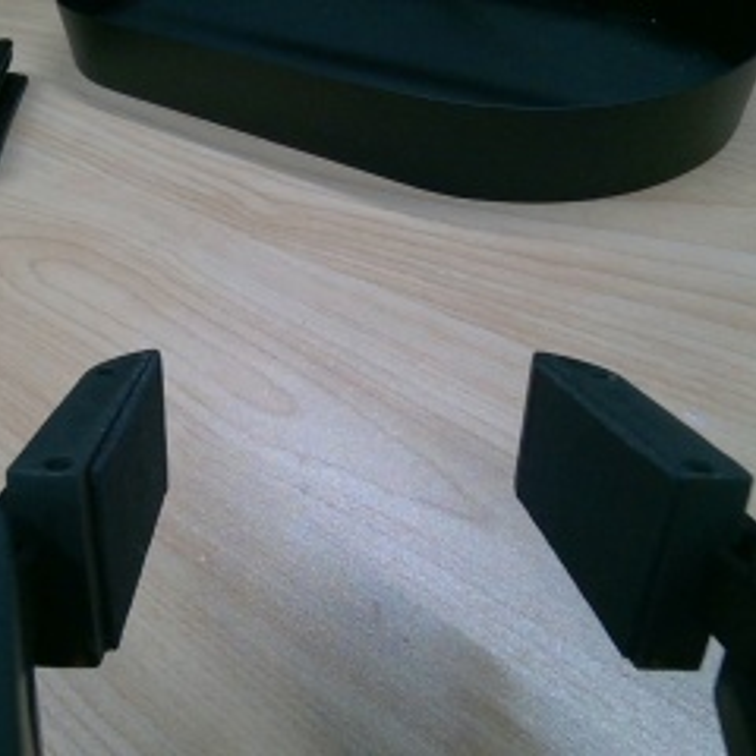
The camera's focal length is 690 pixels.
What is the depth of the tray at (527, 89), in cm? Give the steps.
Actual size ≈ 20.3 cm
Edges: (155, 100), (744, 100)
Size in pixels = 744 - 155 = 589 px
Distance from the camera = focal length × actual size / size in pixels = 690 × 20.3 / 589 = 23.8 cm
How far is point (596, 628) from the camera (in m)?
0.12
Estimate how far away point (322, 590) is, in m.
0.13
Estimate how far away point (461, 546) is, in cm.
13.3
